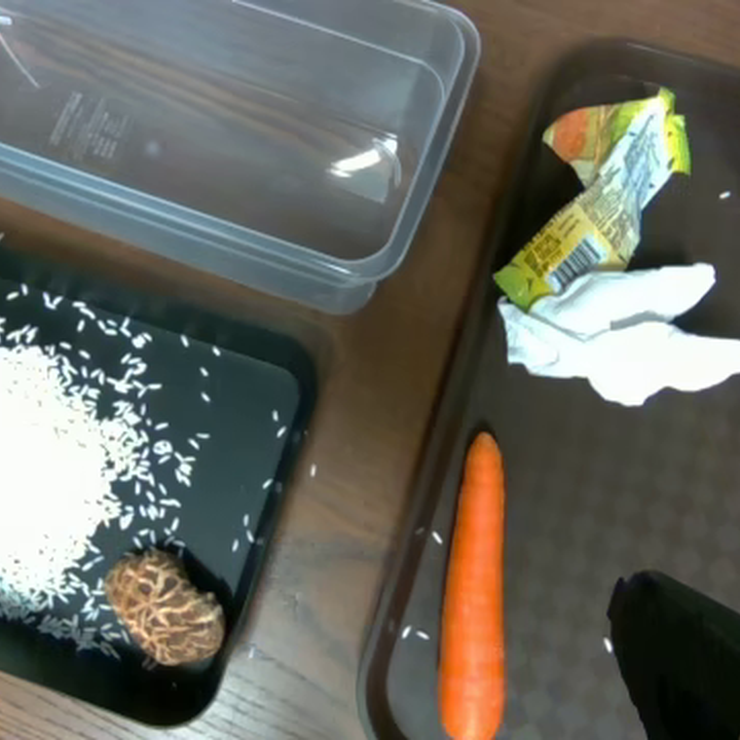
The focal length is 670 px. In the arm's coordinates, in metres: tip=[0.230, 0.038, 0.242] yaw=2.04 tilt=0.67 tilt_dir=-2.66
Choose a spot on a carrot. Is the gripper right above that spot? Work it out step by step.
Carrot: pixel (473, 586)
Going straight down, the gripper lands at: (306, 540)
Offset right in the image ≈ 0.079 m
Offset up in the image ≈ -0.020 m
Image right, in the arm's axes = (cos(yaw), sin(yaw)) = (cos(2.04), sin(2.04)) = (-0.452, 0.892)
Image up, in the arm's axes = (-sin(yaw), cos(yaw)) = (-0.892, -0.452)
Move = offset right × image right + offset up × image up = 0.079 × (-0.452, 0.892) + (-0.020) × (-0.892, -0.452) = (-0.018, 0.080) m
Goal = tip + move = (0.230, 0.038) + (-0.018, 0.080) = (0.212, 0.118) m
Distance to move = √((-0.018)² + 0.080²) = 0.082 m
Lined up (within 0.02 m)? 0.082 ≥ 0.02, so no
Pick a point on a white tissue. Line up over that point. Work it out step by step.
White tissue: pixel (597, 336)
Going straight down, the gripper lands at: (306, 540)
Offset right in the image ≈ 0.141 m
Offset up in the image ≈ 0.100 m
Image right, in the arm's axes = (cos(yaw), sin(yaw)) = (cos(2.04), sin(2.04)) = (-0.452, 0.892)
Image up, in the arm's axes = (-sin(yaw), cos(yaw)) = (-0.892, -0.452)
Move = offset right × image right + offset up × image up = 0.141 × (-0.452, 0.892) + 0.100 × (-0.892, -0.452) = (-0.153, 0.081) m
Goal = tip + move = (0.230, 0.038) + (-0.153, 0.081) = (0.077, 0.119) m
Distance to move = √((-0.153)² + 0.081²) = 0.173 m
Lined up to begin with (within 0.02 m)? 0.173 ≥ 0.02, so no
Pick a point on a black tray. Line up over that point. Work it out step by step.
Black tray: pixel (679, 486)
Going straight down, the gripper lands at: (306, 540)
Offset right in the image ≈ 0.189 m
Offset up in the image ≈ 0.028 m
Image right, in the arm's axes = (cos(yaw), sin(yaw)) = (cos(2.04), sin(2.04)) = (-0.452, 0.892)
Image up, in the arm's axes = (-sin(yaw), cos(yaw)) = (-0.892, -0.452)
Move = offset right × image right + offset up × image up = 0.189 × (-0.452, 0.892) + 0.028 × (-0.892, -0.452) = (-0.110, 0.156) m
Goal = tip + move = (0.230, 0.038) + (-0.110, 0.156) = (0.120, 0.194) m
Distance to move = √((-0.110)² + 0.156²) = 0.191 m
Lined up to begin with (within 0.02 m)? 0.191 ≥ 0.02, so no
